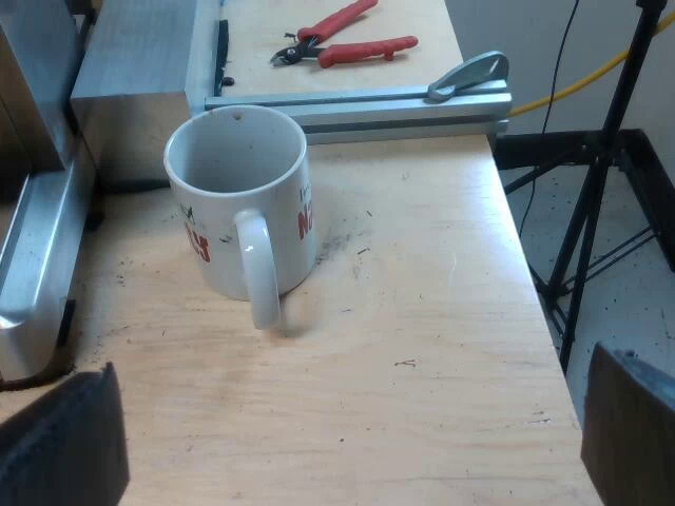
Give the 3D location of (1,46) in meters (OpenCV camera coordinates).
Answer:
(-0.199, -0.126, 0.374)

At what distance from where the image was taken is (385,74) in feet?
1.954

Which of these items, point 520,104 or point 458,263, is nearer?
point 458,263

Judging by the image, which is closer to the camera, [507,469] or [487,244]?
[507,469]

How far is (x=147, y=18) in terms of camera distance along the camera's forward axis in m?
0.513

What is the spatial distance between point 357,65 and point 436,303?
0.944 ft

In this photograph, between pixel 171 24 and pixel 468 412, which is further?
pixel 171 24

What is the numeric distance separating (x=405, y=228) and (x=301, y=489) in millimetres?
204

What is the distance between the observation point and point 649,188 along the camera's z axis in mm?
1587

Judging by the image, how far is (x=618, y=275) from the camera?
1.453 meters

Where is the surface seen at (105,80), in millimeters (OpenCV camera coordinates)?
(-167, -128, 450)

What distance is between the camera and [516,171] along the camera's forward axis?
1.712 m

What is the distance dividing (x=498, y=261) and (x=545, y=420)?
0.395ft

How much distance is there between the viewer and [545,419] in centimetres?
36.1

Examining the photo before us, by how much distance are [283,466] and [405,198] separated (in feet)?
0.740

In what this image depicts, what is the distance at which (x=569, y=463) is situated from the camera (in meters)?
0.344

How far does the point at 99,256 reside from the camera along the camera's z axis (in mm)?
457
